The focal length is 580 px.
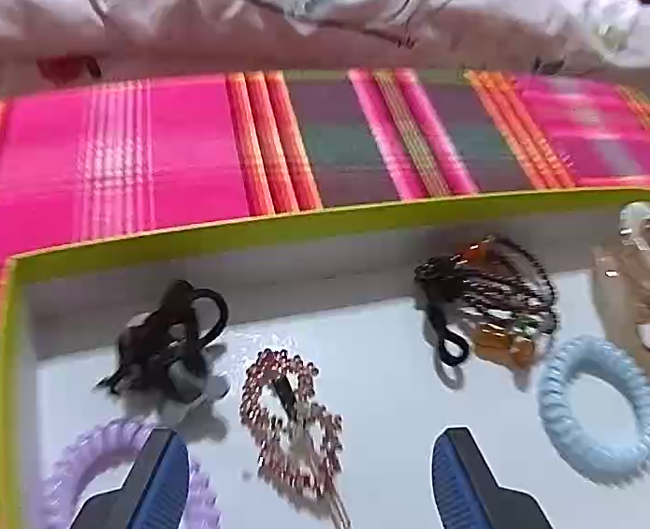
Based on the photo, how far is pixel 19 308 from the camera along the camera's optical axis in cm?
16.2

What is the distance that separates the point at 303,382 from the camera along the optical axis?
7.11 inches

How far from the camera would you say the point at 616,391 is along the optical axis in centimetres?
20.3

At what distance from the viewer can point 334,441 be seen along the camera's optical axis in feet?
0.573

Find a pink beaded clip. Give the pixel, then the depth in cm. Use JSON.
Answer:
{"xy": [294, 433], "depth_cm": 17.3}

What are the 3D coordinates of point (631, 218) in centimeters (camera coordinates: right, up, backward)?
(12.7, 2.0, -21.4)

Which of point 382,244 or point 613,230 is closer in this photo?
point 382,244

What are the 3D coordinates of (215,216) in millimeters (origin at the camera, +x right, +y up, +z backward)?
(-44, 19, -229)

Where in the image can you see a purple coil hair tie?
(97, 461)

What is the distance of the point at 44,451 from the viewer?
15.6 cm

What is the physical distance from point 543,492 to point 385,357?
0.073 m

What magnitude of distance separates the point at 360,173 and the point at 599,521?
17.6cm

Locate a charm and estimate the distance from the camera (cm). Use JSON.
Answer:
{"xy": [172, 339], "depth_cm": 16.9}

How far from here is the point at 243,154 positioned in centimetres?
25.3

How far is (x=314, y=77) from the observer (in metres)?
0.300

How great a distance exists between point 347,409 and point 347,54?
430mm

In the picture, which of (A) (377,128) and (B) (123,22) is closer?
(A) (377,128)

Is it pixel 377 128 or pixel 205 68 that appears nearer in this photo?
pixel 377 128

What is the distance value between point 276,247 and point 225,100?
0.117m

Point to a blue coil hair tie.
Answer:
(599,409)

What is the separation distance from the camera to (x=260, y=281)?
7.92 inches
